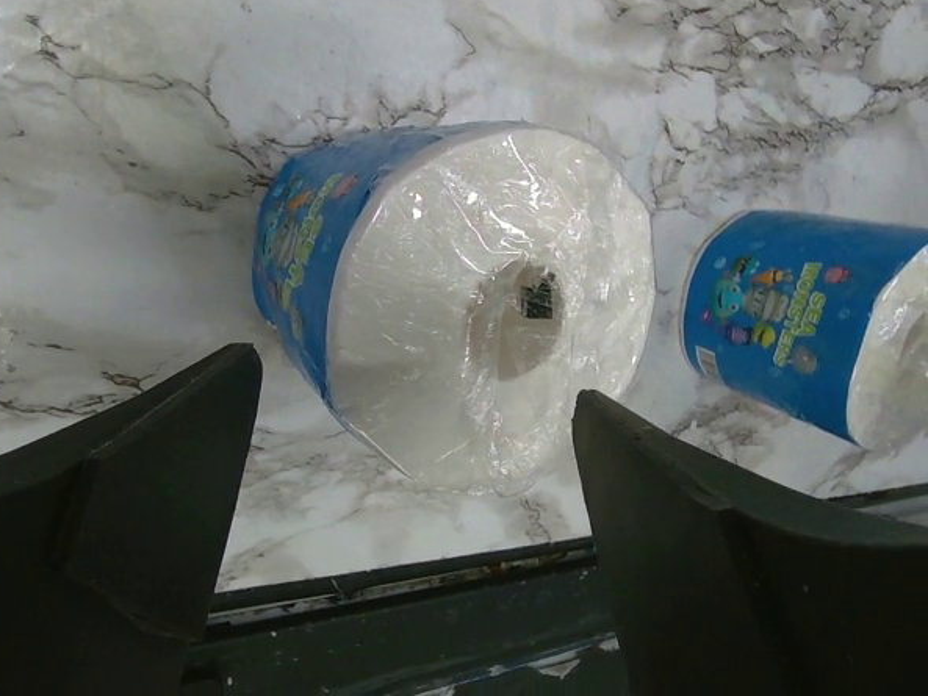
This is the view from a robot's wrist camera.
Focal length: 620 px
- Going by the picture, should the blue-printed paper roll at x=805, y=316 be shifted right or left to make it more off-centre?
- Right
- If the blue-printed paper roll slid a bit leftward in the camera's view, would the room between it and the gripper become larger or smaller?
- Smaller
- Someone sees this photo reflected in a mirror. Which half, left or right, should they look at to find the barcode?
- Left
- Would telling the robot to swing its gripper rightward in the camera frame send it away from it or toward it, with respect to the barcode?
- Toward it
